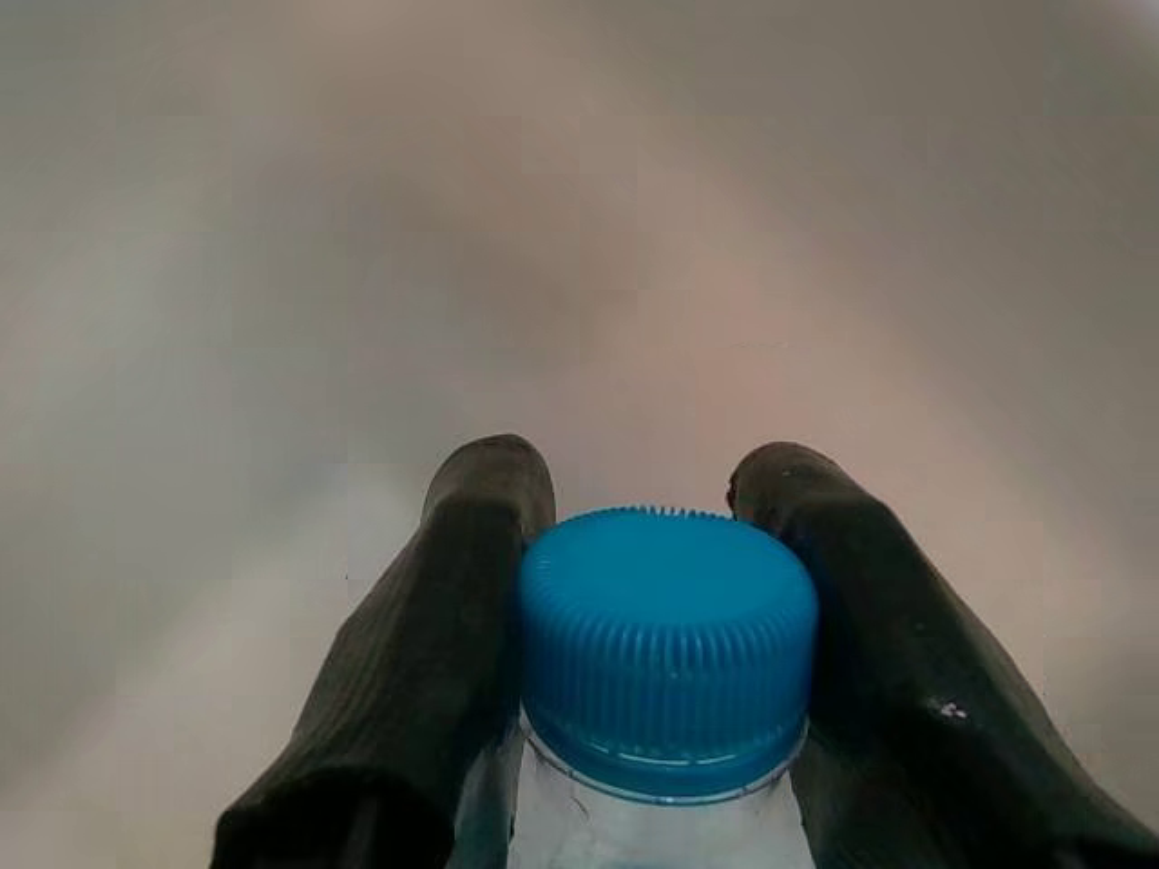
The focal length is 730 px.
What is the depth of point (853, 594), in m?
0.06
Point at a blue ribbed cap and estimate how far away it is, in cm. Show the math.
Location: (670, 620)
Opposite edges: (653, 796), (675, 510)
Apparent size = √((675 - 653)² + (796 - 510)²) = 287 px
True size ≈ 2.7 cm
Distance from the camera = focal length · true size / apparent size = 730 · 2.7 / 287 = 6.9 cm
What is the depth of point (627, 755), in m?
0.06
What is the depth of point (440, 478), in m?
0.09
